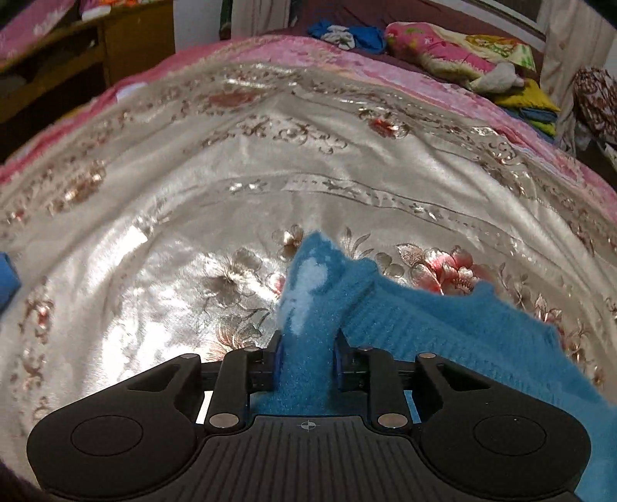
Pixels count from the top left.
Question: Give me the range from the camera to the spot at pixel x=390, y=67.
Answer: 71.0 centimeters

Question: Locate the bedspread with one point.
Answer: x=193, y=193

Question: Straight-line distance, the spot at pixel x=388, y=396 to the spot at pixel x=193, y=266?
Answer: 20.0 centimeters

